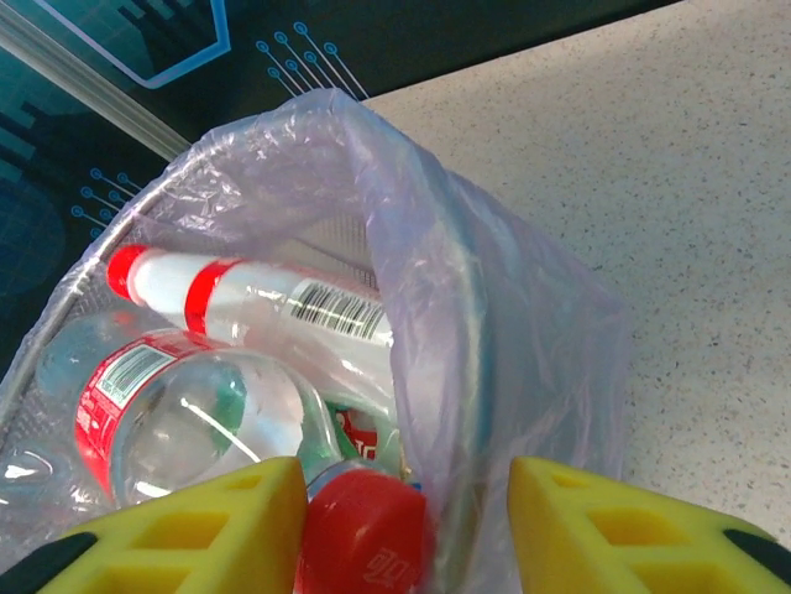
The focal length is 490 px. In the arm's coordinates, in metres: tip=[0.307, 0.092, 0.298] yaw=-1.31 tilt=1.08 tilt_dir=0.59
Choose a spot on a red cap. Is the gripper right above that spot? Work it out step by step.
Red cap: pixel (366, 546)
Spot straight below the gripper: (639, 548)
Error right in the picture ≈ -0.010 m
Error up in the picture ≈ -0.011 m
Picture right, in the arm's axes = (cos(yaw), sin(yaw)) = (cos(-1.31), sin(-1.31)) = (0.258, -0.966)
Picture up, in the arm's axes = (-sin(yaw), cos(yaw)) = (0.966, 0.258)
Move = error right × picture right + error up × picture up = -0.010 × (0.258, -0.966) + (-0.011) × (0.966, 0.258) = (-0.013, 0.007) m
Goal = tip + move = (0.307, 0.092) + (-0.013, 0.007) = (0.294, 0.099) m
Length of the move = √((-0.013)² + 0.007²) = 0.015 m
Lined up (within 0.02 m)? 0.015 < 0.02, so yes
